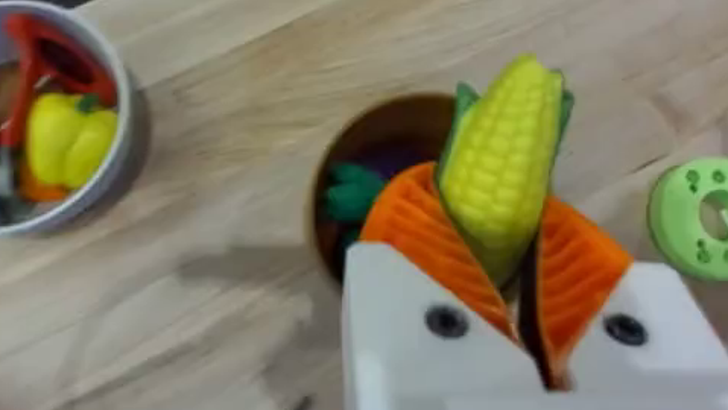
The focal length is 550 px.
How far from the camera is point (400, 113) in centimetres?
37.3

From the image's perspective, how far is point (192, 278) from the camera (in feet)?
1.311

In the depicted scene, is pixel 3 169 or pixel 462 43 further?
pixel 462 43

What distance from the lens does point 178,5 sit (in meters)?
0.475

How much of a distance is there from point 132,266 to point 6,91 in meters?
0.165

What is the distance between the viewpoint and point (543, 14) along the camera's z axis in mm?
499

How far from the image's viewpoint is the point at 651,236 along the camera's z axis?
434 millimetres

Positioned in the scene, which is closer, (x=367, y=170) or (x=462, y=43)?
(x=367, y=170)

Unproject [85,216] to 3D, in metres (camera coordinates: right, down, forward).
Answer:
(-0.210, 0.009, 0.408)

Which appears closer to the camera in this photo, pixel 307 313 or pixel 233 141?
pixel 307 313

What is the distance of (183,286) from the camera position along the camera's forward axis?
15.65 inches

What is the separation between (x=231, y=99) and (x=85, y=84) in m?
0.111

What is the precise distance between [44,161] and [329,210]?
20.1cm

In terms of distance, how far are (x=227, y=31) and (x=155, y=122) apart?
10.2cm

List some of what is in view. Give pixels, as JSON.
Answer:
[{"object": "vegetable", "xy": [502, 167]}]

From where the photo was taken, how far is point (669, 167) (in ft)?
1.504

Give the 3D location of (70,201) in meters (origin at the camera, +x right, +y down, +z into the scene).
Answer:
(-0.188, -0.002, 0.347)

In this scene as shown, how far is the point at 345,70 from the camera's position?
465 mm
